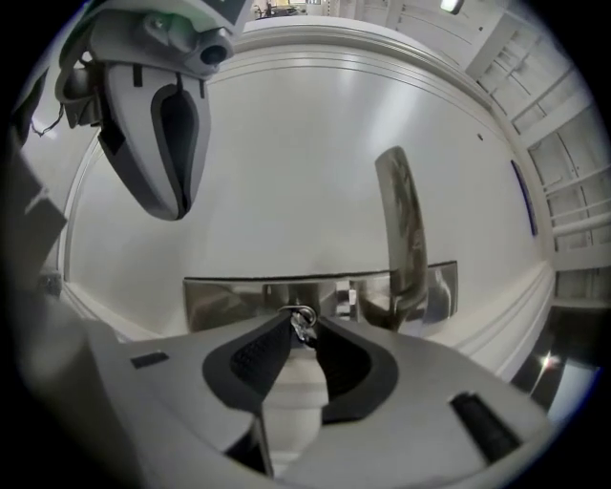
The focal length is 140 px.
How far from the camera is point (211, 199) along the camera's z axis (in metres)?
0.150

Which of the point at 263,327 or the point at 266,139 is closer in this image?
the point at 263,327

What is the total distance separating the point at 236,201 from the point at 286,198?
58 millimetres

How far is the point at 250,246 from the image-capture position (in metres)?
0.142

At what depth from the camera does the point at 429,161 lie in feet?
0.499

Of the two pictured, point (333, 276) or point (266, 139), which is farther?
point (266, 139)

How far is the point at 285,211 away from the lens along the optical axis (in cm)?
14.6

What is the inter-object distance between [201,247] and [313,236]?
0.125 m

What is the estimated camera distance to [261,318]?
94mm

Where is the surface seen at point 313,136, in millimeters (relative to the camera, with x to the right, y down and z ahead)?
(12, -135, 159)

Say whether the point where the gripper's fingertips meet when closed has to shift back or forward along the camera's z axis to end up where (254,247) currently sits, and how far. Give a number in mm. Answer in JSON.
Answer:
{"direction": "forward", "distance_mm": 35}

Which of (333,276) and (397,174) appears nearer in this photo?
(397,174)

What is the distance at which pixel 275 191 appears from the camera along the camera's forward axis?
15.0 cm

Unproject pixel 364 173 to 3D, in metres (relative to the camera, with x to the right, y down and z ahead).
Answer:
(0.070, -0.080, 0.151)

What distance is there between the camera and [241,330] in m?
0.072

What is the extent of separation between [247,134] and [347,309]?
0.792 ft

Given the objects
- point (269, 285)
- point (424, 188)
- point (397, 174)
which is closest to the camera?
point (397, 174)

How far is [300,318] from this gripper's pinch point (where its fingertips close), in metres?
0.029

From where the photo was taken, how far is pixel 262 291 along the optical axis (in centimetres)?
12.5

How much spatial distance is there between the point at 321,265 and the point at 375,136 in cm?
18.8

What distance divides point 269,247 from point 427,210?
191mm

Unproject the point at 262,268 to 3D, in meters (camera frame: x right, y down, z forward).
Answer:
(-0.042, 0.027, 0.138)

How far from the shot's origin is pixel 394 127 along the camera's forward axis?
0.528ft

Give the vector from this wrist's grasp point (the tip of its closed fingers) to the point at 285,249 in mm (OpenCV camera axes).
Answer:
(-11, -45, 34)

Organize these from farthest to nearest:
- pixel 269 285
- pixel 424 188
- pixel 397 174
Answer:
pixel 424 188 → pixel 269 285 → pixel 397 174

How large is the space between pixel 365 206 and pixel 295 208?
7.5cm

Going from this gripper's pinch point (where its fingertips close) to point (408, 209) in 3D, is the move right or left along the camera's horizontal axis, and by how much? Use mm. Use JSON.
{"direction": "right", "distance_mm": 68}
